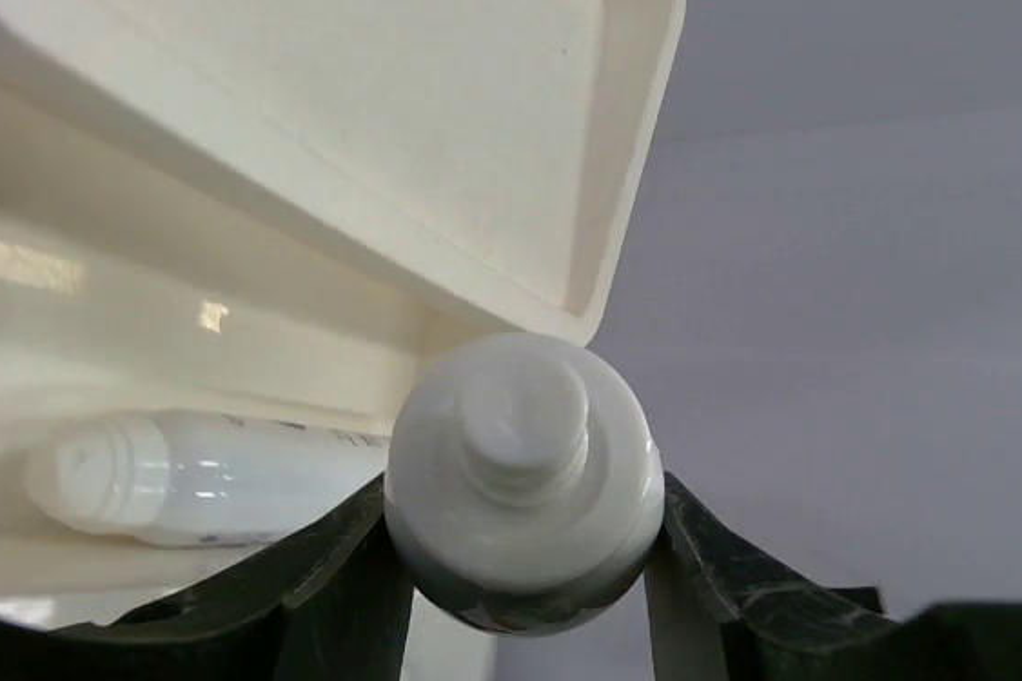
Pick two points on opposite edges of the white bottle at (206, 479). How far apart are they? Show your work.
Actual size ≈ 4.2 cm
Edge pixels: (206, 413), (206, 545)
Size in pixels = 545 − 413 = 132 px
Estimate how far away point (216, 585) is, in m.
0.082
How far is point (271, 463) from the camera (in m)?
0.239
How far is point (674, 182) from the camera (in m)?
0.793
